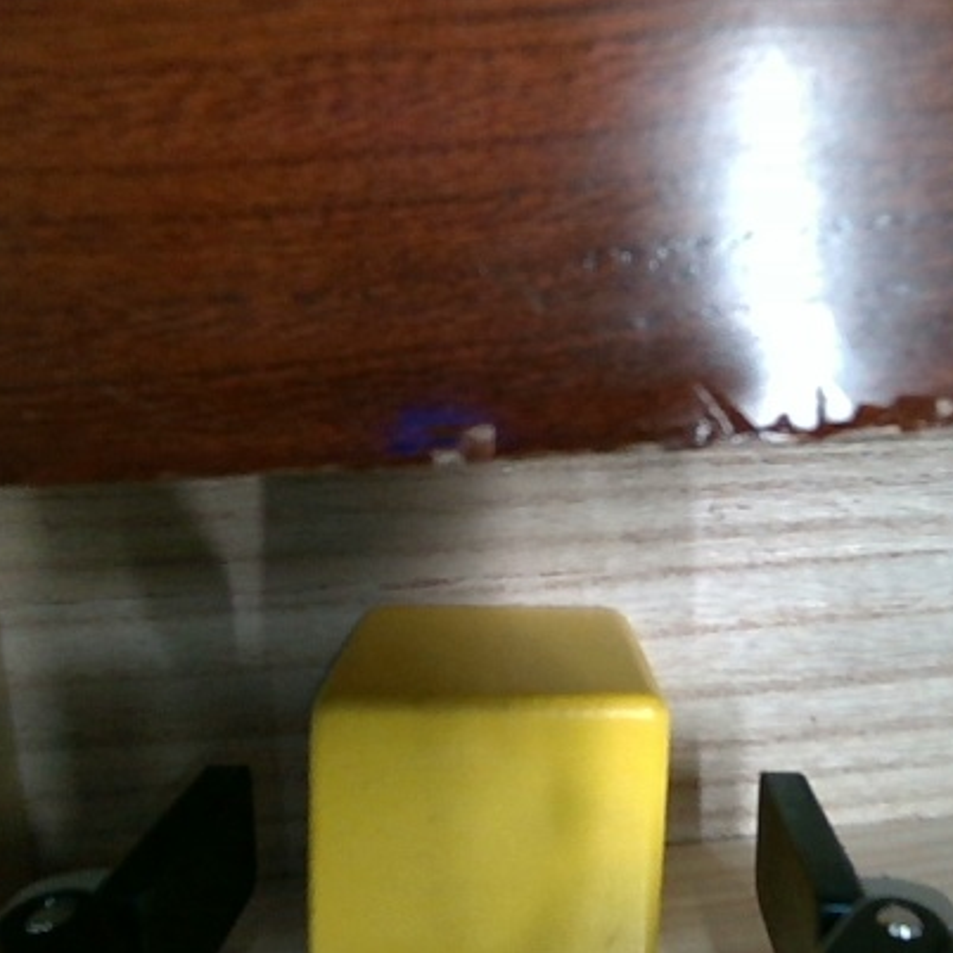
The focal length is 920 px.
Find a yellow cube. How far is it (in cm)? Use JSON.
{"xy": [487, 740], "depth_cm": 12.5}
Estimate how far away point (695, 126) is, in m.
0.082
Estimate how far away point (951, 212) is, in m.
0.084
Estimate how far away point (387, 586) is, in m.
0.170
